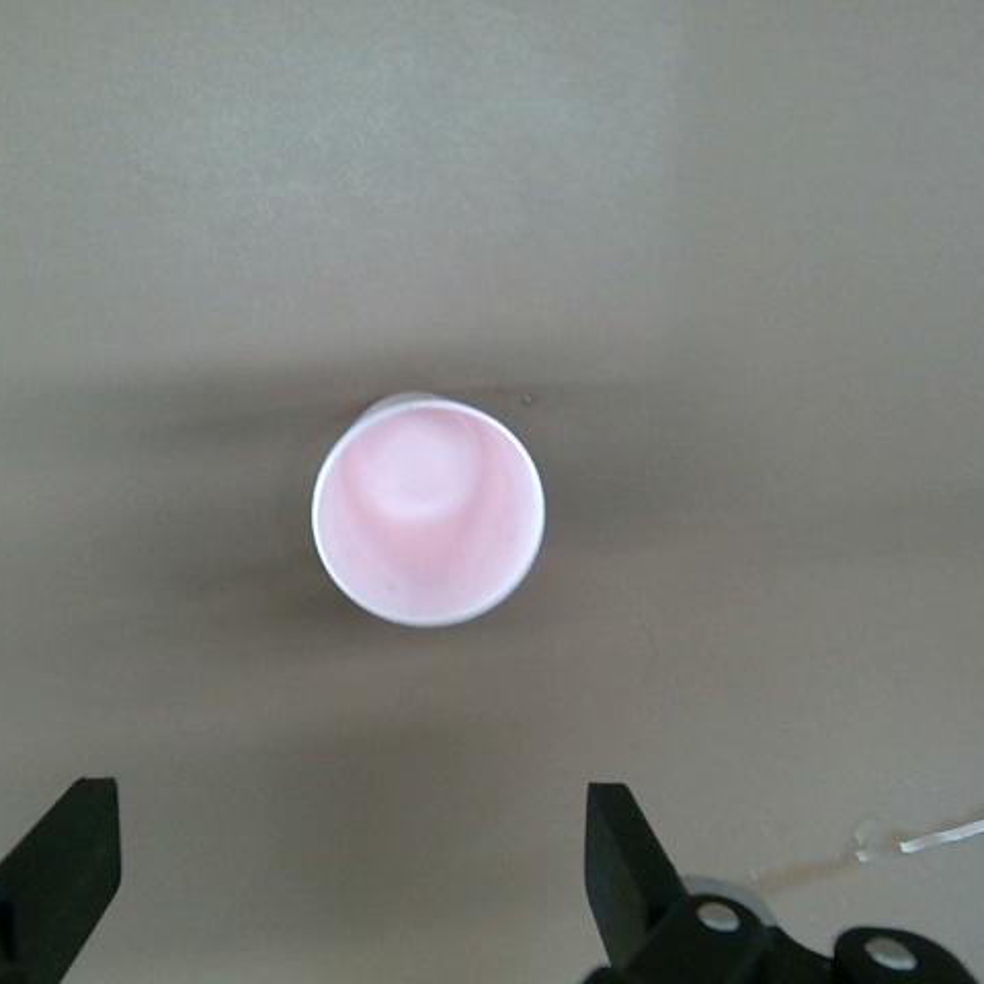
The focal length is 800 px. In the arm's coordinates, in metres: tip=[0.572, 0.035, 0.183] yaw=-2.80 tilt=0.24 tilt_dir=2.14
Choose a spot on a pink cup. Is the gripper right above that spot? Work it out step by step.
Pink cup: pixel (425, 511)
Spot straight below the gripper: (357, 580)
Error right in the picture: about 0.029 m
Error up in the picture: about 0.001 m
Picture right, in the arm's axes = (cos(yaw), sin(yaw)) = (cos(-2.80), sin(-2.80)) = (-0.942, -0.335)
Picture up, in the arm's axes = (-sin(yaw), cos(yaw)) = (0.335, -0.942)
Move = error right * picture right + error up * picture up = 0.029 * (-0.942, -0.335) + 0.001 * (0.335, -0.942) = (-0.027, -0.011) m
Goal = tip + move = (0.572, 0.035) + (-0.027, -0.011) = (0.545, 0.024) m
Length of the move = sqrt((-0.027)^2 + (-0.011)^2) = 0.029 m
Lined up (within 0.02 m)? 0.029 >= 0.02, so no
